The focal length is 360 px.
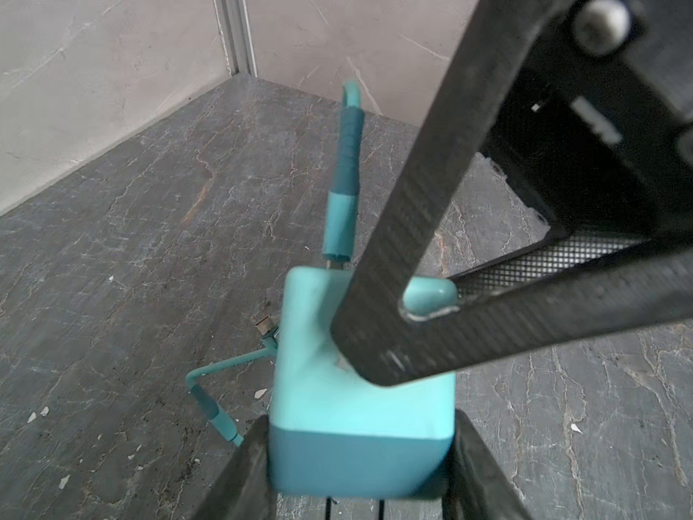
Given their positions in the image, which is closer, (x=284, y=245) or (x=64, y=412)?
(x=64, y=412)

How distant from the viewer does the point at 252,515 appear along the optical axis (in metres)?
0.082

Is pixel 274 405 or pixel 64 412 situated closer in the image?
pixel 274 405

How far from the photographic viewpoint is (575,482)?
0.783ft

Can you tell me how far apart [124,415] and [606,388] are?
1.160ft

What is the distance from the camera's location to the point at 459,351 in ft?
0.206

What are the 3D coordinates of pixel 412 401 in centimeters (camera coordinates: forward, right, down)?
(7.9, 1.4, 2.8)

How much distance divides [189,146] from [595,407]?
493mm

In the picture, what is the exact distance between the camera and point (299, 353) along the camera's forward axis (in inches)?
3.14

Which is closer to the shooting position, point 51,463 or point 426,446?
point 426,446

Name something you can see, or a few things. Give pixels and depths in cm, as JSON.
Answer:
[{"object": "teal plug", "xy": [321, 374], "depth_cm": 7.9}]

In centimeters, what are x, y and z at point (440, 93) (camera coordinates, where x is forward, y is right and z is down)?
(5.6, 1.5, -2.5)

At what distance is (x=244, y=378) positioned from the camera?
0.281 m

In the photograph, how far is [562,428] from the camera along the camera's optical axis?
258 millimetres

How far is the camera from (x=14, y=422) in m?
0.263

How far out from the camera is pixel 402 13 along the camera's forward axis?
46.7 cm

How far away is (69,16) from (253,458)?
51.4 cm

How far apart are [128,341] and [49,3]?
35.0 centimetres
